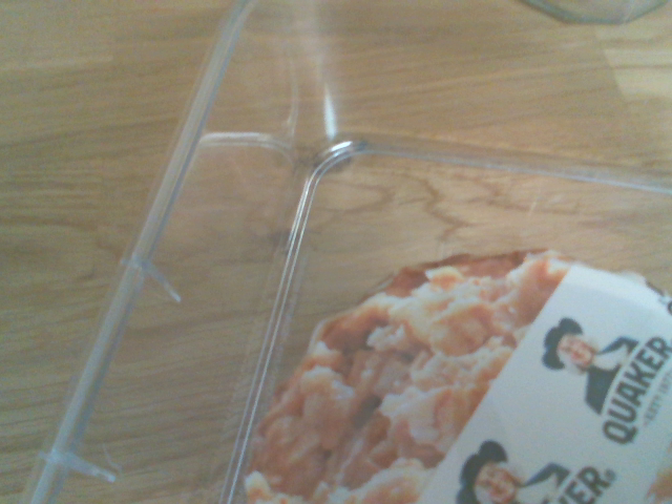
The spot at pixel (250,298) has a depth from the camera of 22.6 centimeters.
The spot at pixel (622,246) and the tub at (305,179) are 12.0 centimeters apart.
The distance from the camera to the tub at (305,179) is 24.9 centimeters.
When the spot at pixel (162,456) and the spot at pixel (622,246) are compared by camera distance, the farther is the spot at pixel (622,246).
The direct distance between the spot at pixel (552,238) and the spot at pixel (250,298) works out to 11.2 centimeters.
Going straight from the spot at pixel (162,456) to the spot at pixel (223,356) covers 3.6 centimeters.
